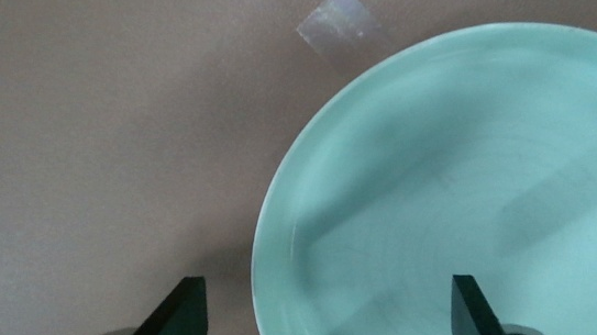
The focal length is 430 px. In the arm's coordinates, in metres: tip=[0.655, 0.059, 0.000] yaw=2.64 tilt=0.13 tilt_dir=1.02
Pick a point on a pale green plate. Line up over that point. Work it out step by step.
Pale green plate: at (494, 219)
Where the gripper would land: (328, 286)
Error right in the picture ≈ 0.063 m
Error up in the picture ≈ 0.027 m
Picture right, in the arm's axes = (cos(yaw), sin(yaw)) = (cos(2.64), sin(2.64)) = (-0.877, 0.481)
Picture up, in the arm's axes = (-sin(yaw), cos(yaw)) = (-0.481, -0.877)
Move = error right * picture right + error up * picture up = 0.063 * (-0.877, 0.481) + 0.027 * (-0.481, -0.877) = (-0.068, 0.007) m
Target = tip + move = (0.655, 0.059) + (-0.068, 0.007) = (0.587, 0.066) m
Distance to move = sqrt((-0.068)^2 + 0.007^2) = 0.068 m
Already lined up (within 0.02 m)? 0.068 >= 0.02, so no
